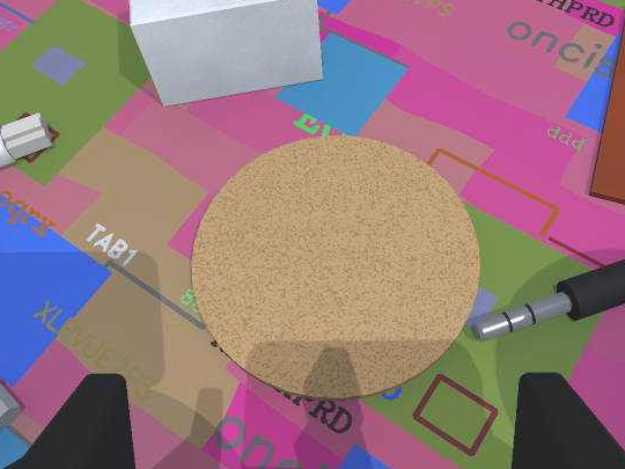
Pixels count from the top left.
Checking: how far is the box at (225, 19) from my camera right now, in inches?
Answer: 8.9 inches
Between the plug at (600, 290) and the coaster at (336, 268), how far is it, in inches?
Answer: 3.2 inches
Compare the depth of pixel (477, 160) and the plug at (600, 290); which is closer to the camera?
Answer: the plug at (600, 290)
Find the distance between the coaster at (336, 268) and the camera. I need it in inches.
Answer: 8.7 inches
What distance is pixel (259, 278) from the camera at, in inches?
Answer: 8.7 inches
